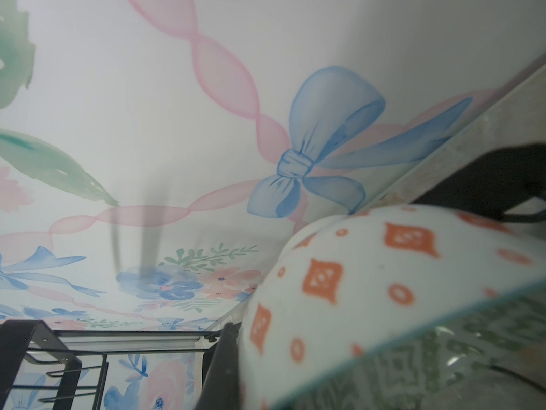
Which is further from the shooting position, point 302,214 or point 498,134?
point 302,214

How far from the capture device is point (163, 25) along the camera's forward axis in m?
0.106

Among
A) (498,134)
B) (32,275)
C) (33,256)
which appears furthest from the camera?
(32,275)

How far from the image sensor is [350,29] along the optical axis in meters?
0.124

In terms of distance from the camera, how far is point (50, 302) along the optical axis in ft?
1.191

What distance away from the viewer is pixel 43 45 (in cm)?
10.2

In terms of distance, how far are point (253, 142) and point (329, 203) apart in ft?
0.355

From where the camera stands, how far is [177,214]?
0.221 metres

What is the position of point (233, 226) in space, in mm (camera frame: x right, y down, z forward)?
(-45, 23, 251)

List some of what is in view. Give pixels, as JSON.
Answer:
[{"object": "green-white bowl", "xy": [375, 284]}]

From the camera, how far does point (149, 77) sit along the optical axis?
0.123 metres

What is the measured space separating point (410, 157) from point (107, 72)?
0.221 m

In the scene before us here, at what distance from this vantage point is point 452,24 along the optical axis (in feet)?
0.432

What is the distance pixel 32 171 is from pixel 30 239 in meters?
0.120

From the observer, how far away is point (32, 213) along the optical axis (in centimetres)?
18.9

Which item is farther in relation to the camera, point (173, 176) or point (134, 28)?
point (173, 176)

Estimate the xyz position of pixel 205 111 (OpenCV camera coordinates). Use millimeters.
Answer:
(-44, -57, 144)

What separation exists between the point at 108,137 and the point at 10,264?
0.895 ft
